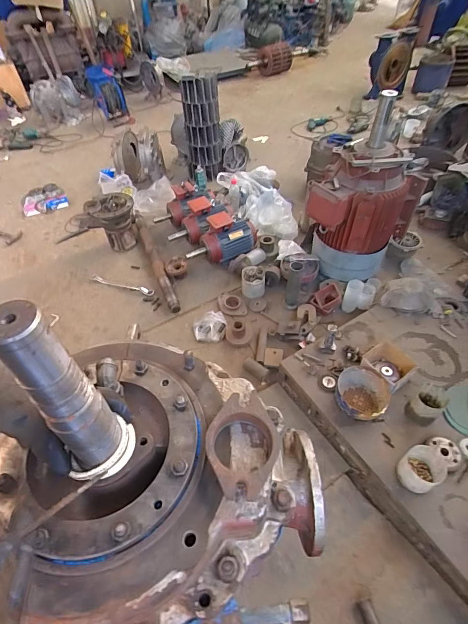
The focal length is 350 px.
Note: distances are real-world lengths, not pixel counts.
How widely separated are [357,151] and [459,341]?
86.3cm

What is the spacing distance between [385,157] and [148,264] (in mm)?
1192

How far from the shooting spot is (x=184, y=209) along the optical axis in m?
1.84

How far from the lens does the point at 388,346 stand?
1.29 metres

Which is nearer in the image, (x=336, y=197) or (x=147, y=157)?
(x=336, y=197)

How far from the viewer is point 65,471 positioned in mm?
420

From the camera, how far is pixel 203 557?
0.38 metres

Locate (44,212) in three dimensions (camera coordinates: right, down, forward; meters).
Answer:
(-1.180, -0.623, 2.163)

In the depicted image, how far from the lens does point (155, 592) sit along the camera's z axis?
361 mm

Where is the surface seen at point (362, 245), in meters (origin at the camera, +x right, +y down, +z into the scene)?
(0.566, -0.292, 1.531)

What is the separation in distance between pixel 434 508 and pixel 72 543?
3.365 feet

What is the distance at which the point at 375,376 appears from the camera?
121.7 cm

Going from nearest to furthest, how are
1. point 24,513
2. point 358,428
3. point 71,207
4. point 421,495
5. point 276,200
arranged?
point 24,513
point 421,495
point 358,428
point 276,200
point 71,207

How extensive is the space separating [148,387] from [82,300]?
4.520 feet

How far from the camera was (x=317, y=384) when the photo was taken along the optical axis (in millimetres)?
1260

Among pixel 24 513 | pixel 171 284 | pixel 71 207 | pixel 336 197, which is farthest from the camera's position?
pixel 71 207

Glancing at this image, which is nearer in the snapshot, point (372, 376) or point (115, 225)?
point (372, 376)

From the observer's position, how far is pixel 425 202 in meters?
2.12

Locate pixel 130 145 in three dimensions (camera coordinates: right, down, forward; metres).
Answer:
(-0.661, -1.064, 2.219)

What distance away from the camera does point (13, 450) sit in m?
0.44

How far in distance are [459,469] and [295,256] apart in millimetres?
1053

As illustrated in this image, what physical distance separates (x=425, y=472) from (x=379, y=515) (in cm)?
19.4

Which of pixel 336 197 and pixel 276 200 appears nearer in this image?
pixel 336 197
